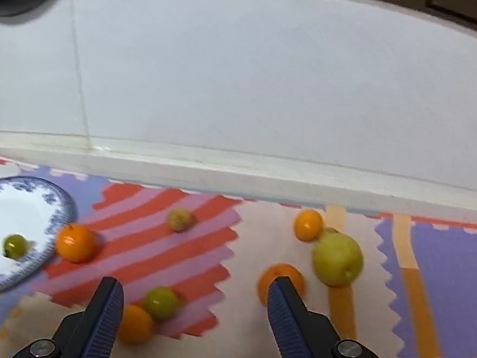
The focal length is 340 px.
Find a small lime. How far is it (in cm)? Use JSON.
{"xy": [161, 301], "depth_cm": 26.4}
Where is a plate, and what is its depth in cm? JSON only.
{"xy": [26, 206], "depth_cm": 39.6}
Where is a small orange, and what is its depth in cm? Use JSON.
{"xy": [77, 245], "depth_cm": 31.0}
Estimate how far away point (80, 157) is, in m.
0.433
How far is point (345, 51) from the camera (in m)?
0.289
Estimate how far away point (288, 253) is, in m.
0.334
